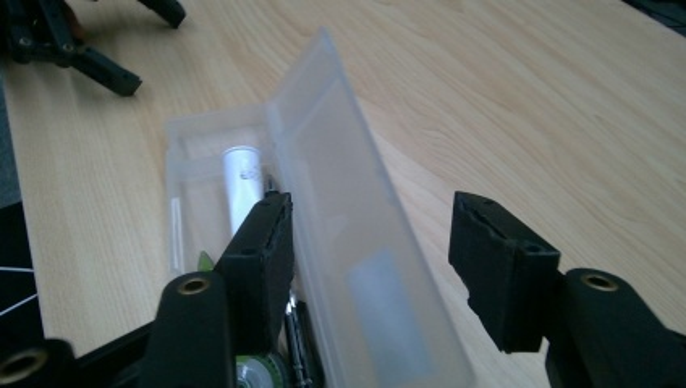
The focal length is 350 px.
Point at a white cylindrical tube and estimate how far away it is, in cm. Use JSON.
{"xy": [243, 183], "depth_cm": 21.8}
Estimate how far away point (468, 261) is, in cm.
9.0
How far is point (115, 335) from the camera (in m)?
0.19
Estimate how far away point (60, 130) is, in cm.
26.1
